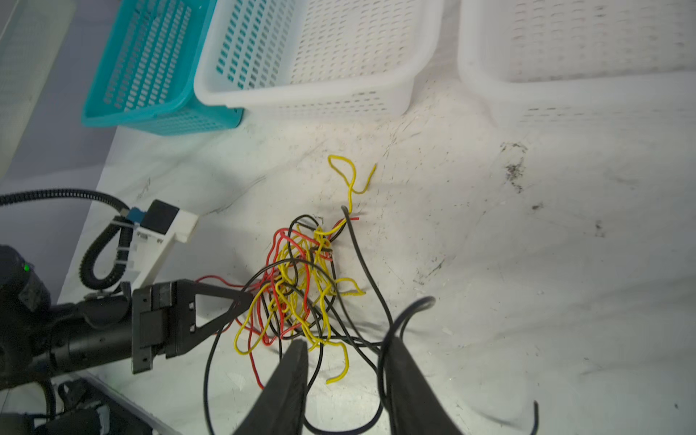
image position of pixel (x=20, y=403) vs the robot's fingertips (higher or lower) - lower
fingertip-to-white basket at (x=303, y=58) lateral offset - 2 in to the left
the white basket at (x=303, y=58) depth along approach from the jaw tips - 14 in
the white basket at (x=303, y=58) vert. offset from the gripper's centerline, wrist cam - 4 in up
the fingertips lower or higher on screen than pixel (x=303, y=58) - lower
